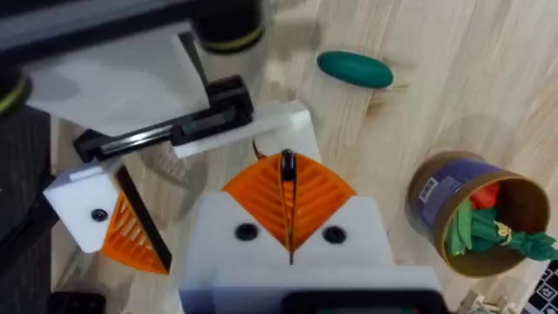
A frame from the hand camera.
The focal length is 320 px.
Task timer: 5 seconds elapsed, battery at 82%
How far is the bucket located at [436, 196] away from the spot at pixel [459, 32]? 20.0 centimeters.
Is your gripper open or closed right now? Your question can't be settled from this view, as the orange fingertips meet in front of the camera but another gripper part is also visible; the nearest fingers look closed.
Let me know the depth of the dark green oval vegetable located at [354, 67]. 35.0 centimeters.
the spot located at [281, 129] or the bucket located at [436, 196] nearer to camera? The spot located at [281, 129].
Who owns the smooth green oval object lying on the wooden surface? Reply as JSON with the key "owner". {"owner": "can't tell from the photo"}
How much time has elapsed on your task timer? 5 seconds
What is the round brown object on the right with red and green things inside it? A container, like a tub or bucket
